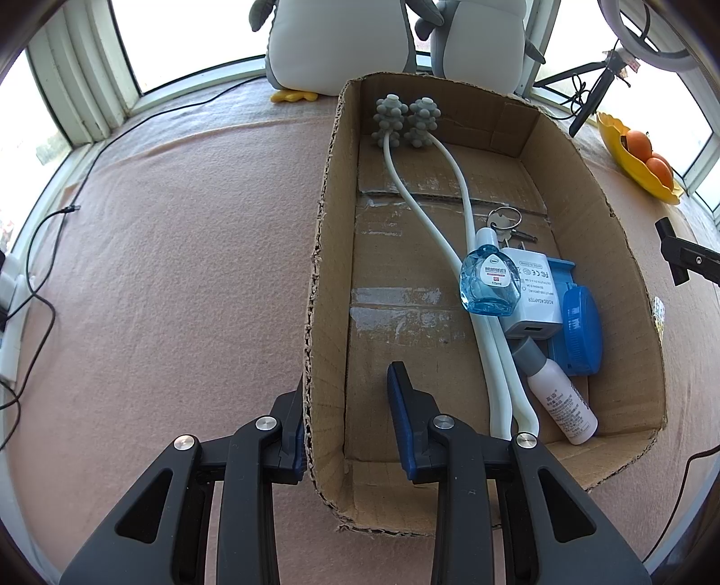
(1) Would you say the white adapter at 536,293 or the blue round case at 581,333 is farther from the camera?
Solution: white adapter
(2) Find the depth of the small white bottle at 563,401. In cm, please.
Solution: 10.4
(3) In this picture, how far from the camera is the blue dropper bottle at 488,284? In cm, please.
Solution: 11.4
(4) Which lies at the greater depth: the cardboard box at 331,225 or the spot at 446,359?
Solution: spot at 446,359
